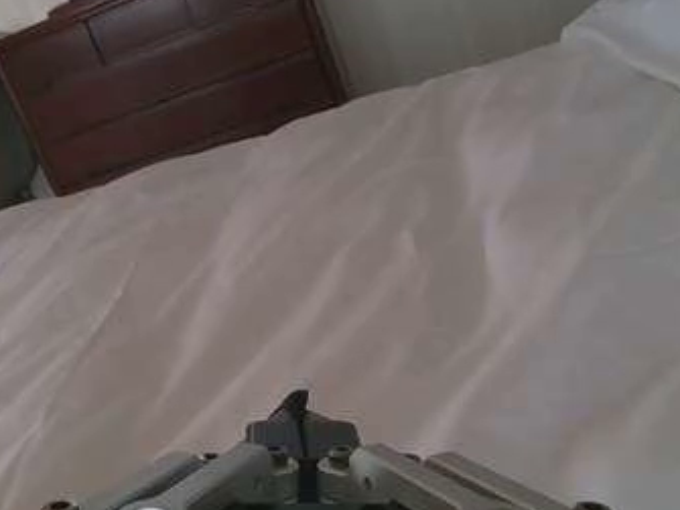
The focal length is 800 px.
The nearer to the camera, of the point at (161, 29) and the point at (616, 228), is the point at (616, 228).
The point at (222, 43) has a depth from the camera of 268 centimetres.
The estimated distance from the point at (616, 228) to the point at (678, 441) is 22 centimetres.
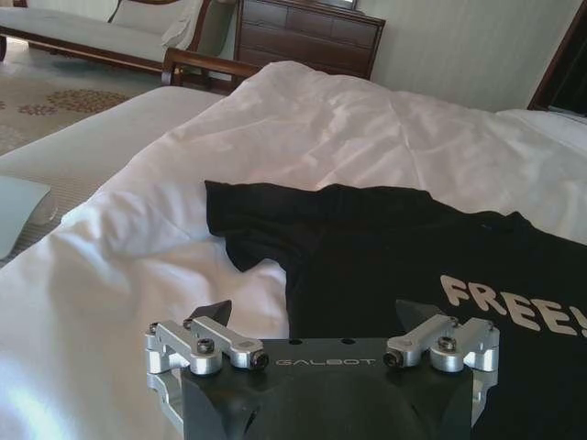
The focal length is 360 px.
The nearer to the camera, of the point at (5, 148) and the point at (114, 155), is the point at (114, 155).
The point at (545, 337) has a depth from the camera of 39 centimetres.
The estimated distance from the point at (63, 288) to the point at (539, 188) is 88 centimetres.
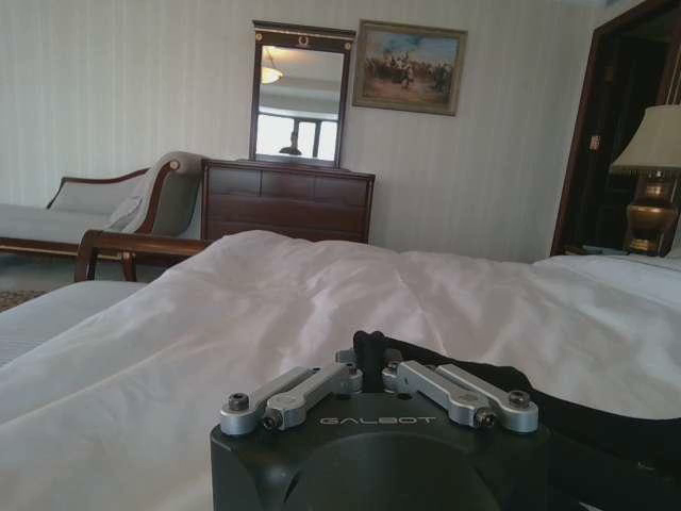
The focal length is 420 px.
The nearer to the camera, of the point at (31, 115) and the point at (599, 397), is the point at (599, 397).
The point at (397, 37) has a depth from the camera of 312 centimetres.
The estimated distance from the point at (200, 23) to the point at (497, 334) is 331 centimetres.
